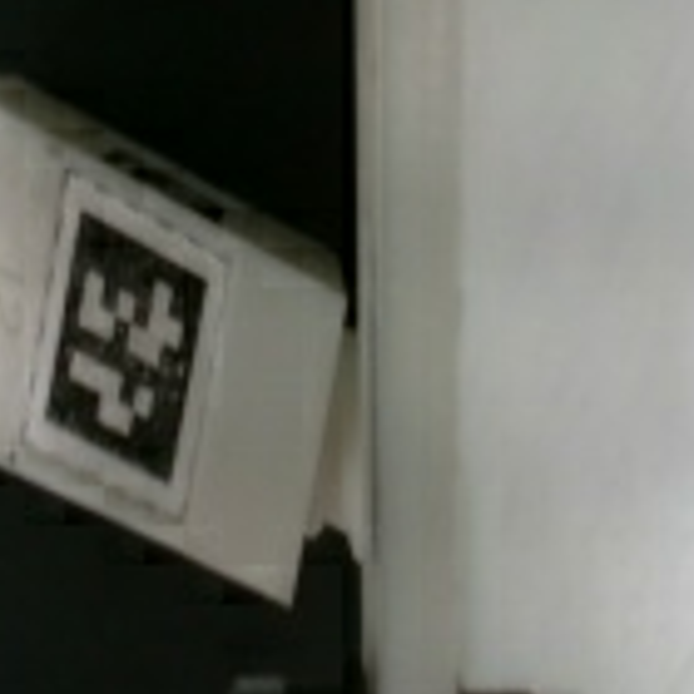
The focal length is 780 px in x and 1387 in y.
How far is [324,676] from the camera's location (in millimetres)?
160

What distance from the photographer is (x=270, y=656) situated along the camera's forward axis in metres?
0.16

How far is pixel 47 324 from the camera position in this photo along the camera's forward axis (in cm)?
12.0

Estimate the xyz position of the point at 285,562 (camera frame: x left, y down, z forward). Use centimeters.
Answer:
(1.0, 2.0, 12.7)

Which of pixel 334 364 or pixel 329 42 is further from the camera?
pixel 329 42

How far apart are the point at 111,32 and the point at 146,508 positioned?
5.2 centimetres

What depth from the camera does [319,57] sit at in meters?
0.15

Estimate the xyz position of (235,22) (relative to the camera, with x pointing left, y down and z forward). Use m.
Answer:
(0.021, -0.034, 0.145)

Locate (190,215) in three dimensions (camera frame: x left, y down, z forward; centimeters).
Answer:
(2.4, -1.1, 12.0)

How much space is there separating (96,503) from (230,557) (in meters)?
0.02

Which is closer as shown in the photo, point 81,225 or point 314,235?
point 81,225

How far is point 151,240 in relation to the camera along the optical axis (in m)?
0.12

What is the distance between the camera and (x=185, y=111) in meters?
0.15

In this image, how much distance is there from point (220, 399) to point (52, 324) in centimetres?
2.6

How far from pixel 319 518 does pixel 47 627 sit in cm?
5.9

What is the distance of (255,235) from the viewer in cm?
12.9

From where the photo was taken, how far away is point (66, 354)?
0.12 meters

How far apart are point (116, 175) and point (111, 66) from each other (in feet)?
0.10

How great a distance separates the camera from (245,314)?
0.402ft

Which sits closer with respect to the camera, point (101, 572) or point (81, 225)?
point (81, 225)
